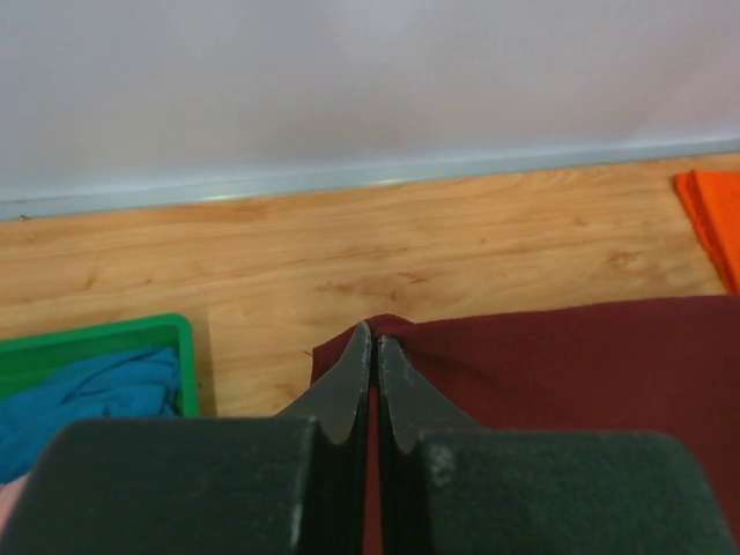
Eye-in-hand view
The z-distance from the camera to pixel x=630, y=79 is 545 millimetres.
The z-distance from the camera to pixel x=157, y=223 is 522 millimetres.
The z-distance from the camera to pixel x=453, y=155 is 609 millimetres.
The z-distance from the camera to pixel x=372, y=140 is 548 millimetres.
The z-distance from the camera to pixel x=72, y=46 is 364 millimetres.
